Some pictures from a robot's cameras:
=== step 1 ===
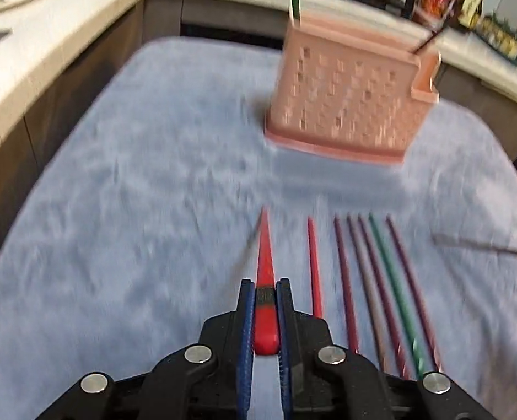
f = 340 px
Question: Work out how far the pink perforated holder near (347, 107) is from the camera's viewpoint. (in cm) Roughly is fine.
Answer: 34

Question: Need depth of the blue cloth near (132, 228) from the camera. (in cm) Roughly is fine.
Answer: 28

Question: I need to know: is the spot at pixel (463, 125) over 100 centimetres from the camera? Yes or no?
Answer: no

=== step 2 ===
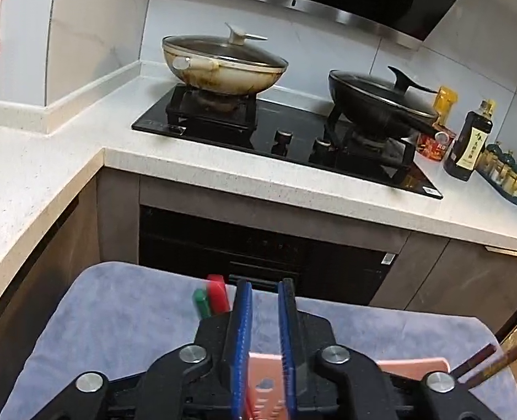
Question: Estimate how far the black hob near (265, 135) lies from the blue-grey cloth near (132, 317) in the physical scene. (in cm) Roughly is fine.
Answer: 55

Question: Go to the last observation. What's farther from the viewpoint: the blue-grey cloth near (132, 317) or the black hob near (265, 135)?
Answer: black hob

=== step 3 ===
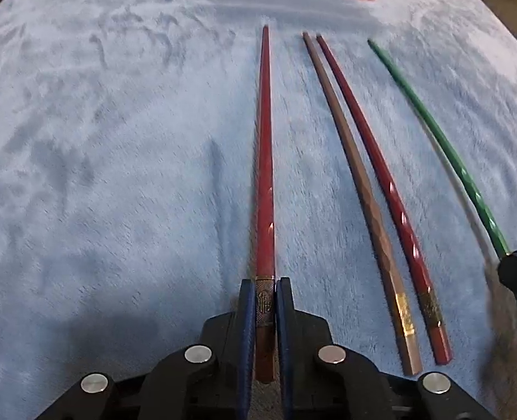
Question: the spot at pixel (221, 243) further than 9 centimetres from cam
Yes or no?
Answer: yes

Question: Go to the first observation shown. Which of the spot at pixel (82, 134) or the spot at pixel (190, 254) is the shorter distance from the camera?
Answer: spot at pixel (190, 254)

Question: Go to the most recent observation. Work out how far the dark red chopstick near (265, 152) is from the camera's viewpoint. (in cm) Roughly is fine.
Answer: 17

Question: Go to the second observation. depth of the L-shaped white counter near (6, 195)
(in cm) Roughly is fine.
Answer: 40

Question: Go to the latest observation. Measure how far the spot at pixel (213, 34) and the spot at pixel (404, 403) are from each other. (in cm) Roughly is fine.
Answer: 24

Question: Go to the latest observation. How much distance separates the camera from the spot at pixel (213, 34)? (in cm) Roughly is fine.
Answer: 22

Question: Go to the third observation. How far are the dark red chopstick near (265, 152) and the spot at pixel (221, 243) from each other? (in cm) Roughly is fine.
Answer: 5

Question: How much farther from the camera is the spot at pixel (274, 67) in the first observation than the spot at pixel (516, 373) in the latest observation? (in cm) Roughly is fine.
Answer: 38

